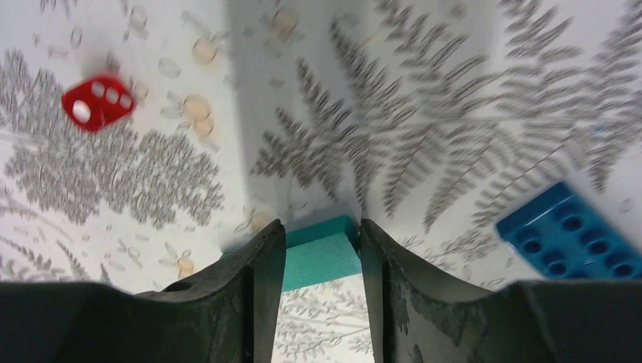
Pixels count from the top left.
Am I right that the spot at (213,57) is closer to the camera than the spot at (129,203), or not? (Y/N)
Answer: Y.
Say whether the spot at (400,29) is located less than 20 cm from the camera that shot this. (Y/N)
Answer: Y.
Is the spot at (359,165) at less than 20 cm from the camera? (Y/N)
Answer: Y.
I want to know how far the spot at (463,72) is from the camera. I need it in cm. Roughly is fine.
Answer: About 11 cm.
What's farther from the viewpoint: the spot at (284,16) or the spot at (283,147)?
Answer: The spot at (283,147).
